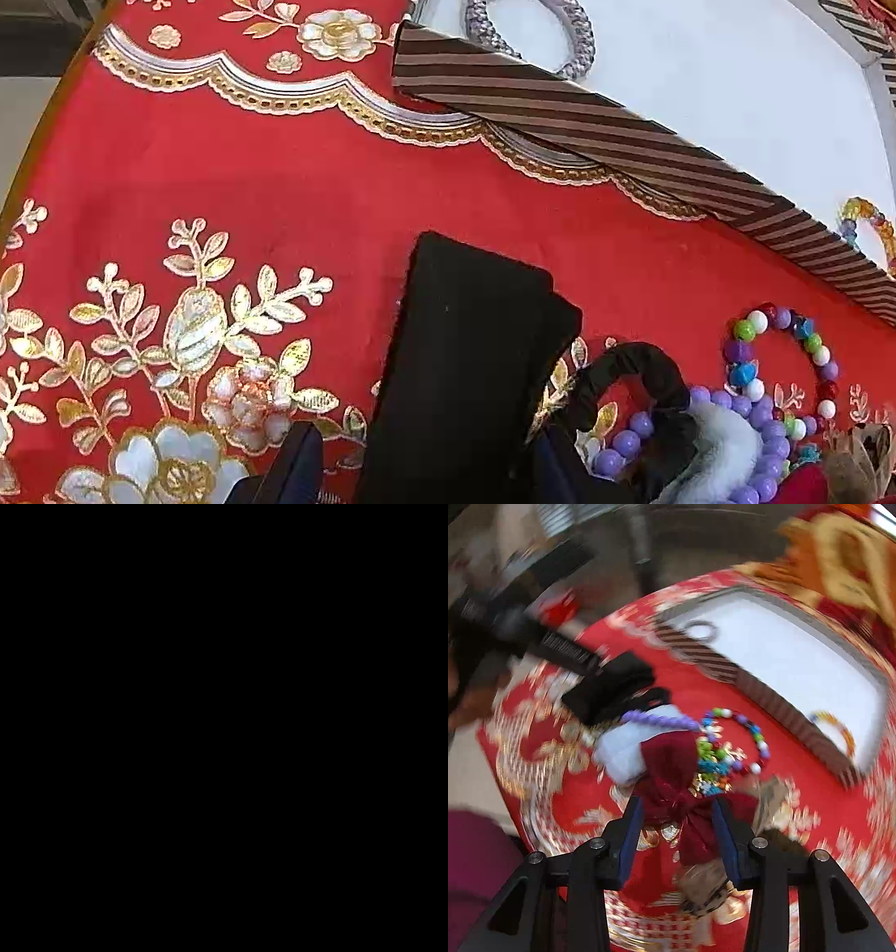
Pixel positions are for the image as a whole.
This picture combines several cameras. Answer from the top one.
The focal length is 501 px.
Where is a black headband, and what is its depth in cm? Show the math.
Position in the image: (456, 437)
Edges: (369, 423), (520, 461)
Span in the image = √((520 − 369)² + (461 − 423)²) = 156 px
Physical span ≈ 4.1 cm
Distance = focal length × physical span / span in the image = 501 × 4.1 / 156 = 13.2 cm
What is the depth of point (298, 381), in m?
0.147
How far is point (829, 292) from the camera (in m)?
0.191
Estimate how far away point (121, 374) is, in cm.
13.6
